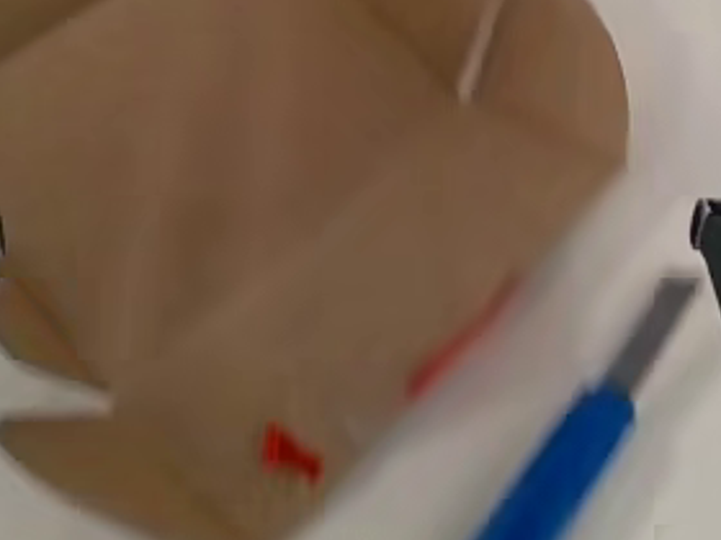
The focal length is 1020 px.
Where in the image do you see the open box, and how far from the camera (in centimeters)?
[158,93], 28.1 centimeters

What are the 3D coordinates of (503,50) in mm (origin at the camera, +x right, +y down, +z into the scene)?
(41, -64, 293)

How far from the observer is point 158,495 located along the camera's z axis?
23.3cm

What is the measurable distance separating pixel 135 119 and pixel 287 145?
0.142ft

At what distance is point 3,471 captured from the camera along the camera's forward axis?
25.8cm

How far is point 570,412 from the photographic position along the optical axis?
0.236 metres

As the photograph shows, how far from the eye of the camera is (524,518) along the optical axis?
223 millimetres

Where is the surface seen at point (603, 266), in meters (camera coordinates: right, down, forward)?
(0.064, -0.002, 0.274)

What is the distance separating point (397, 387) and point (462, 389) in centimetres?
1.9

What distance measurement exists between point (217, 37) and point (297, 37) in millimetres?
24

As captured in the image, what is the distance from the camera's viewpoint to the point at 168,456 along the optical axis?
0.244 meters

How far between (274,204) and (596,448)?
0.107m

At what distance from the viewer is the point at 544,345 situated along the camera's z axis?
262 mm

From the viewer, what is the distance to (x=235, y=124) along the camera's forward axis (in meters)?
0.286

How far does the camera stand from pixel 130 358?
0.854ft
